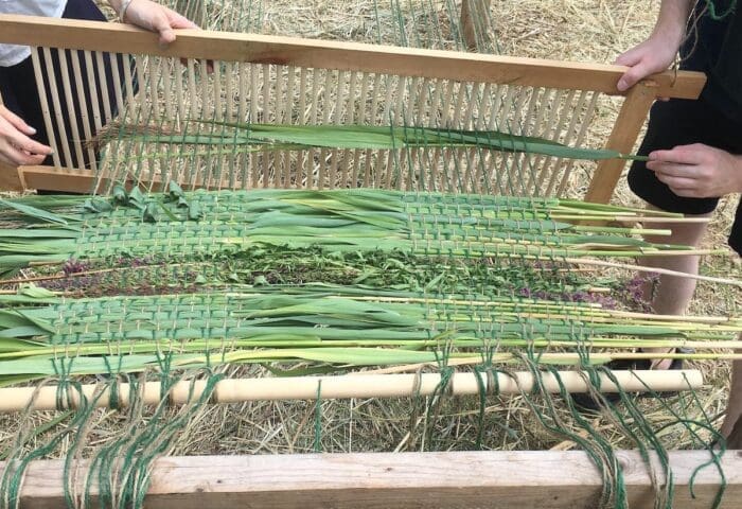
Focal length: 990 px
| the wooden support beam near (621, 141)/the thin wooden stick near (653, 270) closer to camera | The thin wooden stick |
